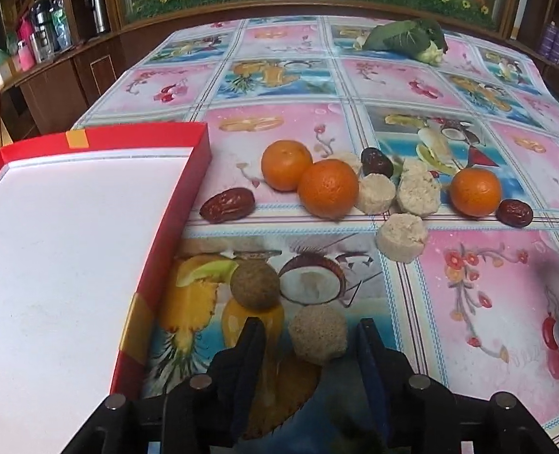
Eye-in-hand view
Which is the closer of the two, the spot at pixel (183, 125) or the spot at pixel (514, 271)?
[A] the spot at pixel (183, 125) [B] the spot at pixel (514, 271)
B
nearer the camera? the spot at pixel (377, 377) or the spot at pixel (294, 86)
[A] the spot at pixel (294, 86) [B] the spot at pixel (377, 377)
B
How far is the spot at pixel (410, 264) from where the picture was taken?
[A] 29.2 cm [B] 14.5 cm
B
